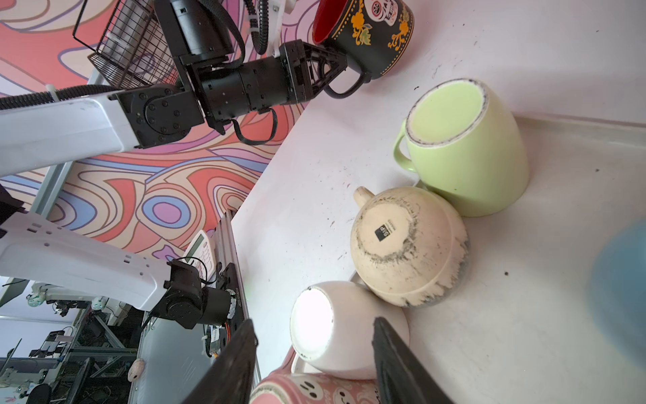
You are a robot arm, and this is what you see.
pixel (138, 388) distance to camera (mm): 655
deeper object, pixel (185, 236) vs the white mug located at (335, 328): pixel (185, 236)
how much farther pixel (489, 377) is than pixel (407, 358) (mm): 106
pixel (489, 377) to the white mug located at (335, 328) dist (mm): 125
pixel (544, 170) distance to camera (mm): 198
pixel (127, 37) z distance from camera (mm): 429
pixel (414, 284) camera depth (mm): 170
